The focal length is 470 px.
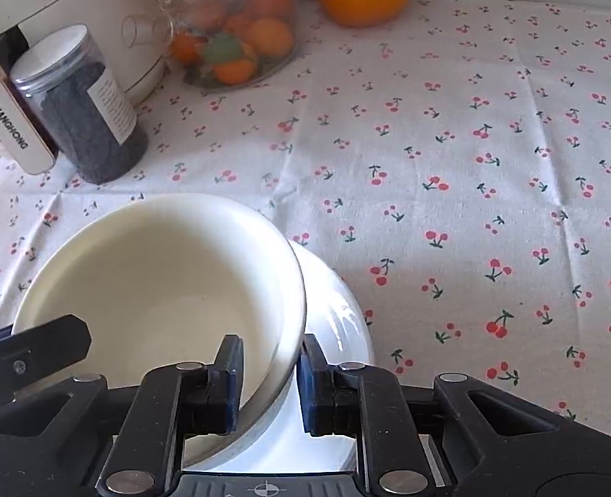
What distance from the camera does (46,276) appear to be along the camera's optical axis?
16.3 centimetres

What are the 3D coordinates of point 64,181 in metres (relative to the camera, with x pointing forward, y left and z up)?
(0.386, 0.221, 0.061)

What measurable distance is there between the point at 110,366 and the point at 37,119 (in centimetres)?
25.5

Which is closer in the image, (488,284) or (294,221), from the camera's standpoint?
(488,284)

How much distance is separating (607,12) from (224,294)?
1.751ft

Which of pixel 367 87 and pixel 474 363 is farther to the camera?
pixel 367 87

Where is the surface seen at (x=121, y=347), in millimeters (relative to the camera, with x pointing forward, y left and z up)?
(178, 75, -41)

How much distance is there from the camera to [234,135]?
368 mm

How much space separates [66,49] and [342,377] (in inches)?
12.31

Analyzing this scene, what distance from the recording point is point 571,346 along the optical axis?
22.6 cm

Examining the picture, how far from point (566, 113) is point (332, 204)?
0.700 ft

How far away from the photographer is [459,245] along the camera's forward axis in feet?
0.91

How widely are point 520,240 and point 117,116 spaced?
31.1 centimetres

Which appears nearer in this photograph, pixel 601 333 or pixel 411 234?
pixel 601 333

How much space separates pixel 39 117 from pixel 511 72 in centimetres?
40.0

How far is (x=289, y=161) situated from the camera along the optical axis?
13.42 inches

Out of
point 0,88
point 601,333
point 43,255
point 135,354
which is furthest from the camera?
point 43,255

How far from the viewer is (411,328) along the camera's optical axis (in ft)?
0.83

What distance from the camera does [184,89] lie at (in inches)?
16.76

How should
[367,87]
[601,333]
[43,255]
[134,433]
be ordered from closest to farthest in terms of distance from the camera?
[134,433] < [601,333] < [43,255] < [367,87]

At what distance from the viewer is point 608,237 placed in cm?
25.8

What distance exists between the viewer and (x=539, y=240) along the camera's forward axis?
0.27 metres

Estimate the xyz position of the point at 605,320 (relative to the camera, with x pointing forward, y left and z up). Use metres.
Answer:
(0.230, -0.176, -0.043)
